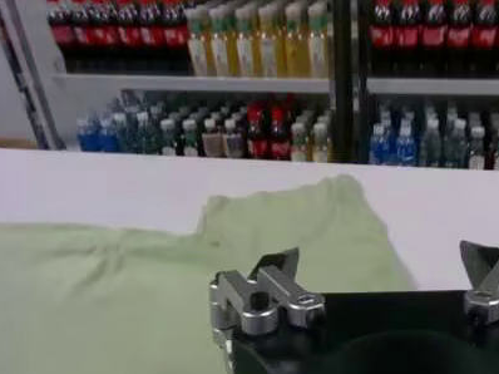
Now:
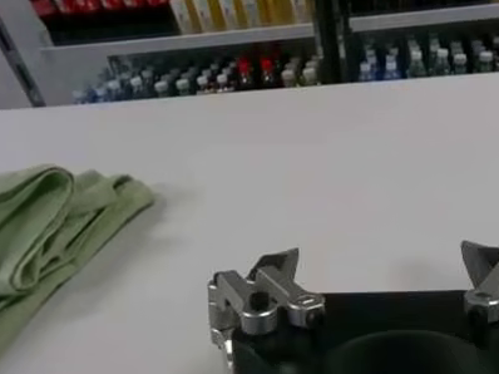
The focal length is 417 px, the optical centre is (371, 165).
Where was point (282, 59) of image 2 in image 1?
[294, 110]
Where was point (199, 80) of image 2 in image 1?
[207, 123]
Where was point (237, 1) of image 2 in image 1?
[256, 50]
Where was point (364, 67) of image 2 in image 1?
[377, 129]
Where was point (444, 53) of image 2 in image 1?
[462, 124]
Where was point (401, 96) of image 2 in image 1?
[413, 188]
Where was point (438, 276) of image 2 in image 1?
out of view
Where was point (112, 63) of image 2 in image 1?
[123, 94]
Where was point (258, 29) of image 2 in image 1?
[274, 79]
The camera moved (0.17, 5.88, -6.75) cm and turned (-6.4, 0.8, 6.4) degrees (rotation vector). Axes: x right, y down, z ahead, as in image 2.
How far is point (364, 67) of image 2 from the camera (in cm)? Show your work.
Same point in image 1: (377, 129)
Lens distortion: small
With the camera's turn undone = (377, 129) rotated by (6.4, -0.8, -6.4) degrees = (364, 81)
Disparity in y = 81 - 67 = 14 px
Pixels from centre = 81 - 165 = -84 px
Depth = (focal length * move down - pixels from centre * move ahead) / disparity = (417 * 5.88 - (-84) * (-6.75)) / 14 = (2451.96 - 567) / 14 = 1884.96 / 14 = 134.6 cm
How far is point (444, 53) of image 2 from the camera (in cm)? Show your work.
Same point in image 1: (462, 124)
Lens distortion: small
With the camera's turn undone = (462, 124) rotated by (6.4, -0.8, -6.4) degrees = (450, 67)
Disparity in y = 67 - 53 = 14 px
Pixels from centre = 67 - 165 = -98 px
Depth = (focal length * move down - pixels from centre * move ahead) / disparity = (417 * 5.88 - (-98) * (-6.75)) / 14 = (2451.96 - 661.5) / 14 = 1790.46 / 14 = 127.9 cm
